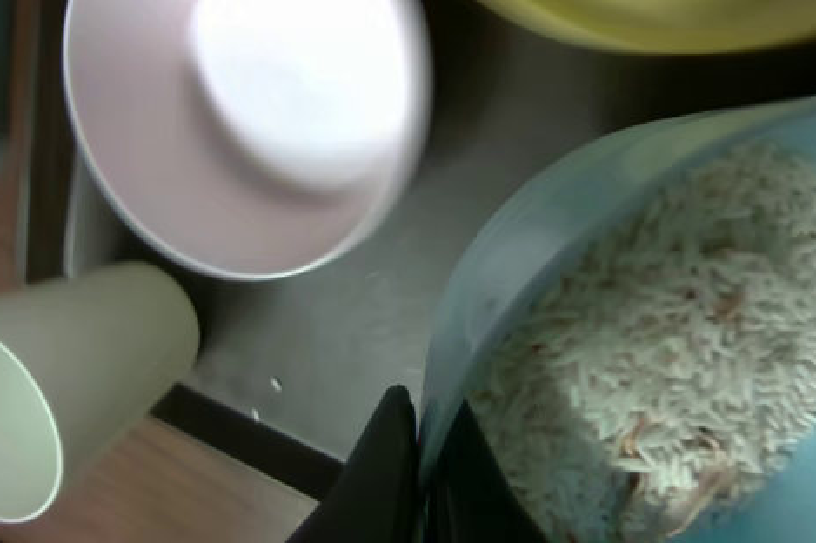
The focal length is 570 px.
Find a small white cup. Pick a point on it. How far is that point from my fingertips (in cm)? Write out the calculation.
Where the fingertips would meet: pixel (414, 434), depth ≈ 9.5 cm
Small white cup: pixel (25, 354), depth ≈ 17.3 cm
Ahead = object depth − fingertip depth = 17.3 − 9.5 = 7.8 cm
Right of the fingertips ≈ -12.0 cm
Down from the fingertips ≈ 0.4 cm
Straight-line distance = √(ahead² + right² + down²) = √(7.8² + (-12.0)² + 0.4²) = 14.3 cm
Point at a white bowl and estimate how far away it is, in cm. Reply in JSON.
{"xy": [253, 166], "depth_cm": 22.2}
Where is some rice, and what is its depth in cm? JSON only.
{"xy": [662, 380], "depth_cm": 12.8}
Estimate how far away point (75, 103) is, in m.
0.184
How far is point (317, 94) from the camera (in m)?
0.208
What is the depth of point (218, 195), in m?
0.213
